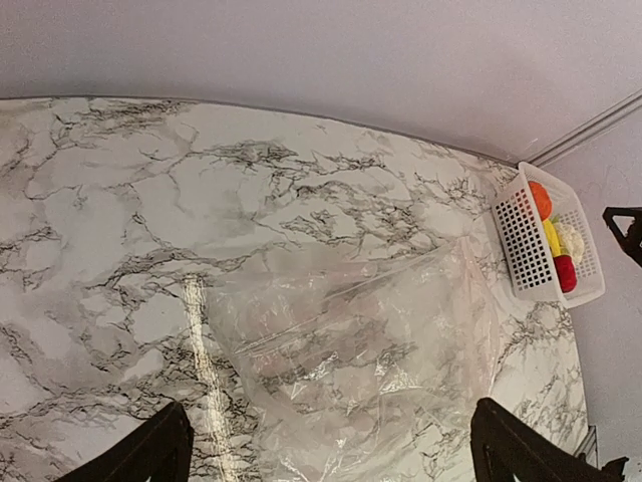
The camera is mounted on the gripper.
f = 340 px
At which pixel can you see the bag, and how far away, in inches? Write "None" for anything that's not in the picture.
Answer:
(351, 372), 13.3 inches
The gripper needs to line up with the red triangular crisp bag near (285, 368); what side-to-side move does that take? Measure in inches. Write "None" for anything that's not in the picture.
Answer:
None
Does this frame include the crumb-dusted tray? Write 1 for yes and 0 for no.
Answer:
0
